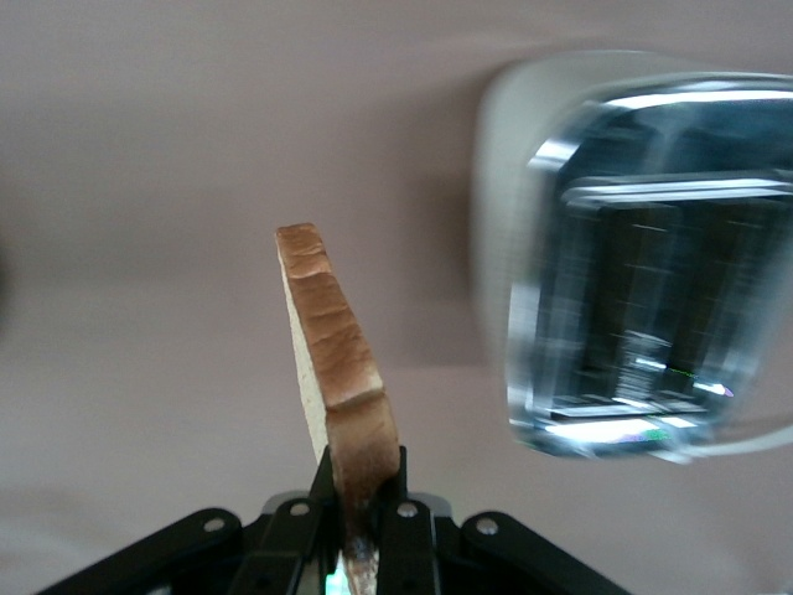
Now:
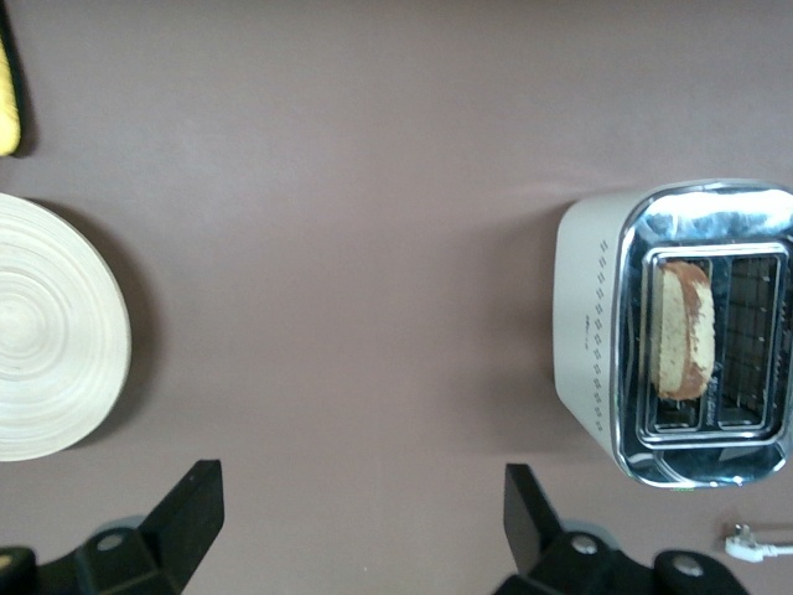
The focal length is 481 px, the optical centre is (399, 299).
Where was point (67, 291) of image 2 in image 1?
out of view
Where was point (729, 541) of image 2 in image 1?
hidden
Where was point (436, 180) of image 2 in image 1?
[322, 26]
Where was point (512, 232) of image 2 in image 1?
[432, 105]
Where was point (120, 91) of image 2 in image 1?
out of view
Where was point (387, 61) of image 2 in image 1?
out of view
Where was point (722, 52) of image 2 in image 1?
out of view
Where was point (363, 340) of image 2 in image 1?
[249, 243]
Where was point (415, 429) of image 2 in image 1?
hidden
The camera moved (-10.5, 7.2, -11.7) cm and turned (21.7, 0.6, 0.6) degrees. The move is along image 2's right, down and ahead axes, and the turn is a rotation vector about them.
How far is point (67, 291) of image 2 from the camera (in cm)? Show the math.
In image 1: out of view, so can't triangulate
Estimated depth ~ 53.1 cm
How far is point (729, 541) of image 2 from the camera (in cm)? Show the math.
In image 1: hidden, so can't triangulate
Estimated depth ~ 58.4 cm
